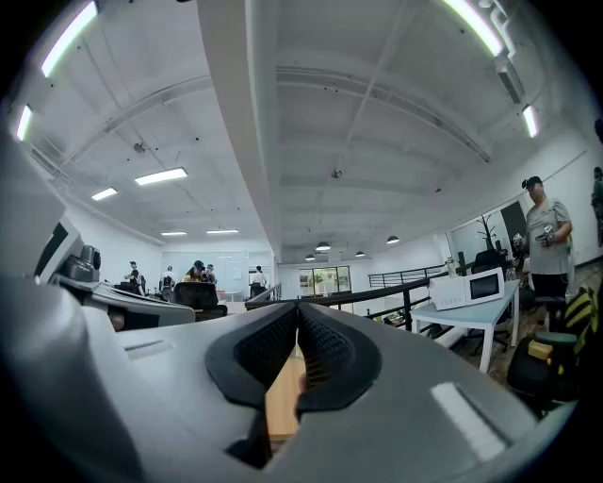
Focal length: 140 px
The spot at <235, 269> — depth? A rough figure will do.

From the lens, the spot at <235, 269> is about 5.4 m away.

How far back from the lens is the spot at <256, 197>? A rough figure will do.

From where the picture was taken, the spot at <256, 197> is about 1.7 m away.

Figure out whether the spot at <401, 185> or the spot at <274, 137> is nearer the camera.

The nearer to the camera, of the spot at <274, 137> and the spot at <401, 185>, is the spot at <274, 137>.

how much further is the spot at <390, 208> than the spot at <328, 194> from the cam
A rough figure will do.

The depth offset of the spot at <390, 208> relative to the spot at <328, 194> is 0.8 m.

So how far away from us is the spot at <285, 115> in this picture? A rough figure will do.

The spot at <285, 115> sits 2.0 m from the camera.

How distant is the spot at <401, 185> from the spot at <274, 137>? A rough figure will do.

distance from the spot at <274, 137> to the spot at <401, 185> is roughly 4.0 m

